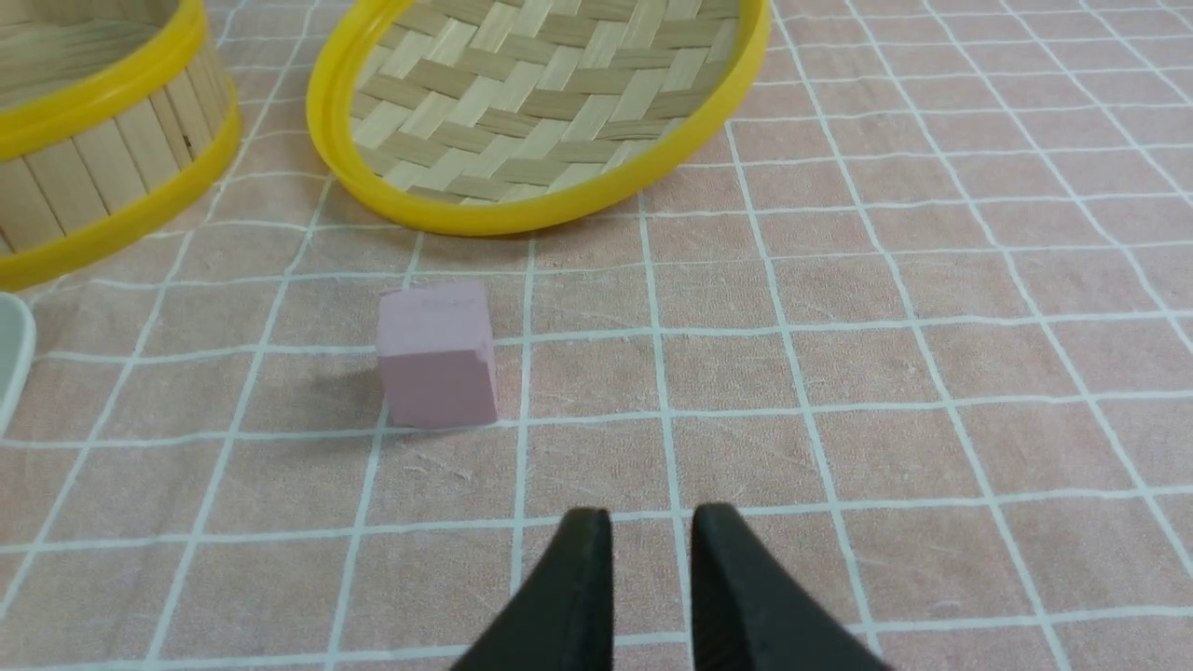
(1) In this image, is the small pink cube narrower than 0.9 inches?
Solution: no
